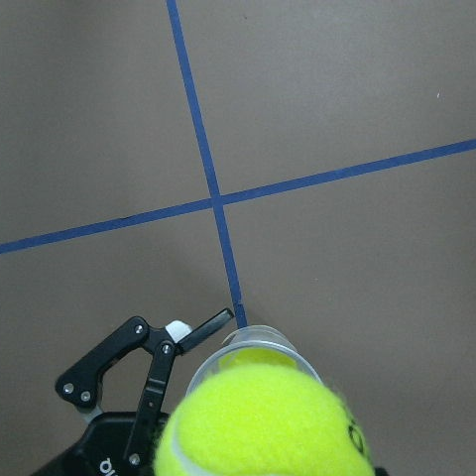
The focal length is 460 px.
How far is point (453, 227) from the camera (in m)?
0.443
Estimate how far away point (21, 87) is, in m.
0.490
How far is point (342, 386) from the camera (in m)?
0.434
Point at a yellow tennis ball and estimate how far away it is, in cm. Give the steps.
Location: (259, 418)
Edges: (170, 419), (352, 419)
Size in the image = 352 - 170 = 182 px
True size: about 5.5 cm
Depth = focal length * true size / size in the image = 460 * 5.5 / 182 = 13.9 cm
